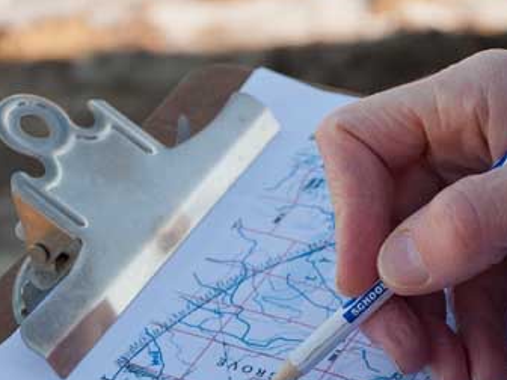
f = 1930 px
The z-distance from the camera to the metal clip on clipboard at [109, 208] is 59.0 cm.
